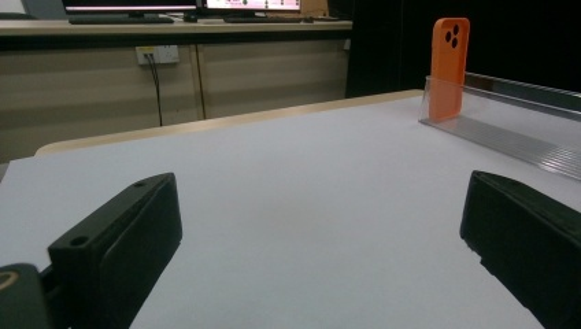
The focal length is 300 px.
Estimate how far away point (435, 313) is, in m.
0.184
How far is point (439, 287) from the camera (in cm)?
20.1
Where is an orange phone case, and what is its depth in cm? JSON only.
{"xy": [451, 28], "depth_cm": 45.1}
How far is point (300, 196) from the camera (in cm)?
29.3
